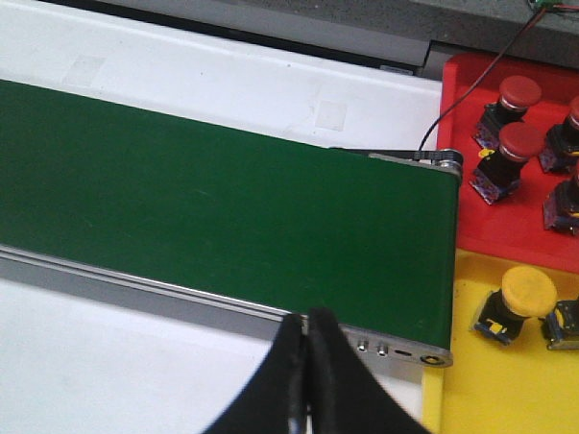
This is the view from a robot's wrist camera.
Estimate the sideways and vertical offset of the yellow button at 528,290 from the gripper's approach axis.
The gripper should go 150 mm right and 90 mm down.
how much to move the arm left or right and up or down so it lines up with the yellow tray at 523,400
Move 163 mm right and 185 mm down.
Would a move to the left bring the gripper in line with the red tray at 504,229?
No
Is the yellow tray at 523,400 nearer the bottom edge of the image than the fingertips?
Yes.
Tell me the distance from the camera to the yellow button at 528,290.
Estimated at 328 mm.
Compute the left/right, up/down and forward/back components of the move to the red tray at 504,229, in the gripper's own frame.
In the end effector's frame, the offset from the fingertips to the red tray at 504,229 is 182 mm right, 94 mm down and 316 mm forward.
